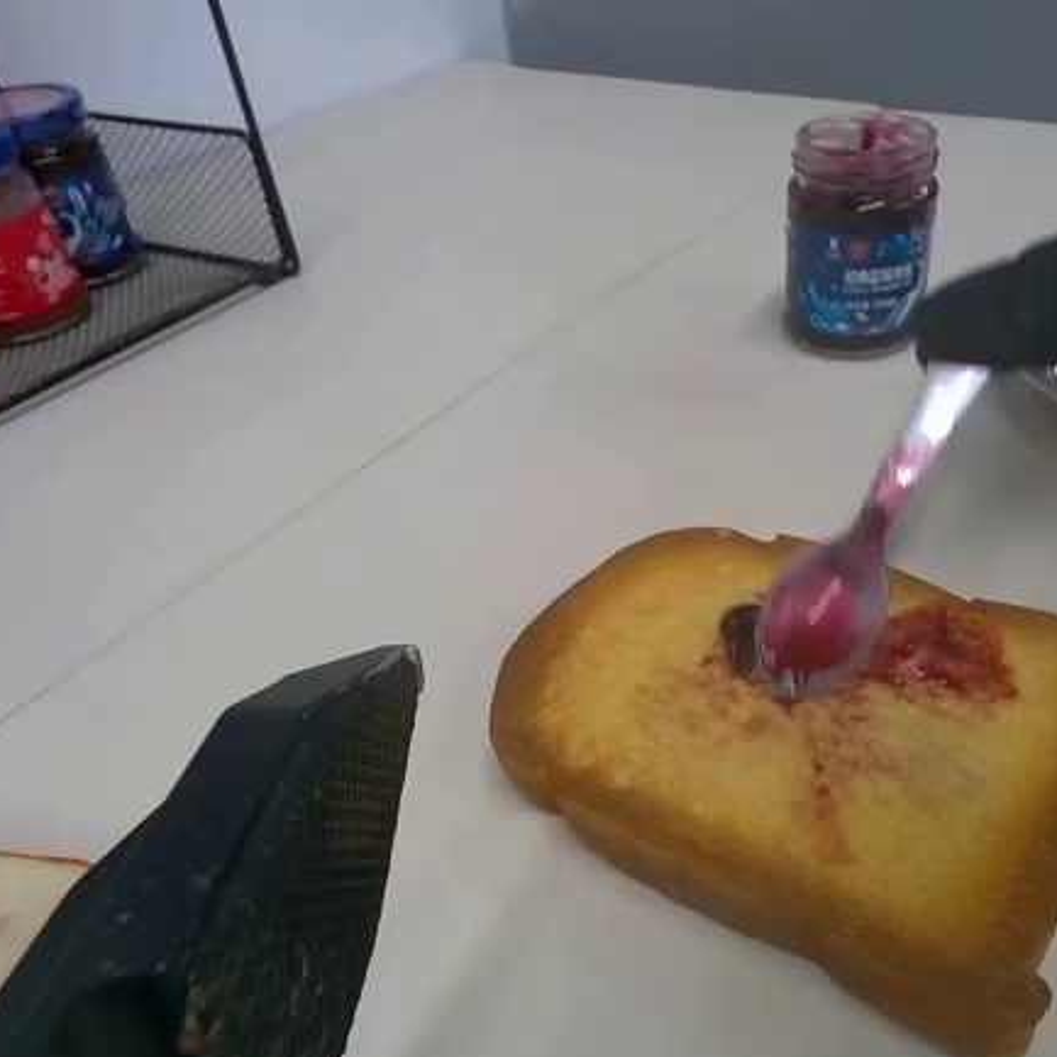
<question>The spoon and the jam jar seen at [865, 189]: which of them is farther from the lens?</question>
<answer>the jam jar</answer>
<question>How wide must the gripper open to fit around the jam jar seen at [865, 189]? Use centimetres.</question>
<answer>~5.1 cm</answer>
<question>Tell me the actual length of the jam jar seen at [865, 189]. Use centimetres.</question>
<answer>~8.8 cm</answer>
